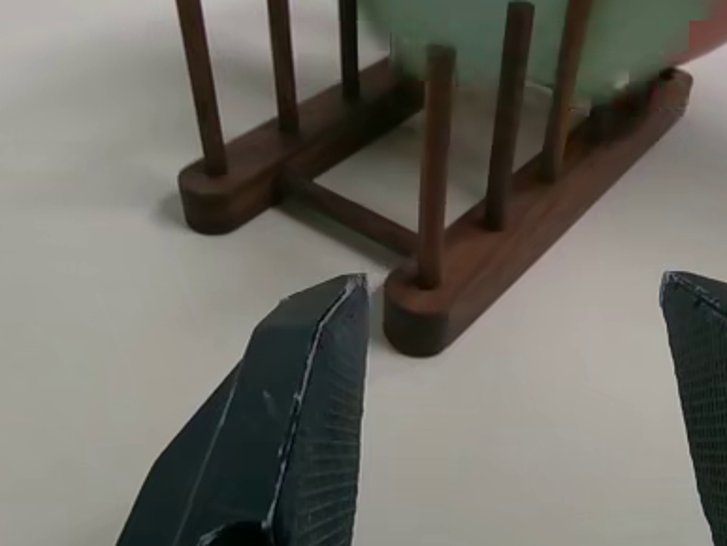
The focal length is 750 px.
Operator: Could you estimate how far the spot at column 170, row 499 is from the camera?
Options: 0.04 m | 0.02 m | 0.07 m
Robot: 0.07 m
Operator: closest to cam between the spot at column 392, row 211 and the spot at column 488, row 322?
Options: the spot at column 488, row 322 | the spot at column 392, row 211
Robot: the spot at column 488, row 322
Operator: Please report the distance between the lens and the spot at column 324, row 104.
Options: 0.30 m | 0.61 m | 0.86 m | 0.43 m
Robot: 0.30 m
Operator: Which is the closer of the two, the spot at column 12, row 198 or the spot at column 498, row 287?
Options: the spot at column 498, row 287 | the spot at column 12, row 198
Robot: the spot at column 498, row 287
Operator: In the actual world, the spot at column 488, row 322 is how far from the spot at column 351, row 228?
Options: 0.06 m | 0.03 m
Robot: 0.06 m
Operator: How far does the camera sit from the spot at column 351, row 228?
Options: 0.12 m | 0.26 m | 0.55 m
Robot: 0.26 m
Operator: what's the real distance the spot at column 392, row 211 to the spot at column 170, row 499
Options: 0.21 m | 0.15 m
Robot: 0.21 m
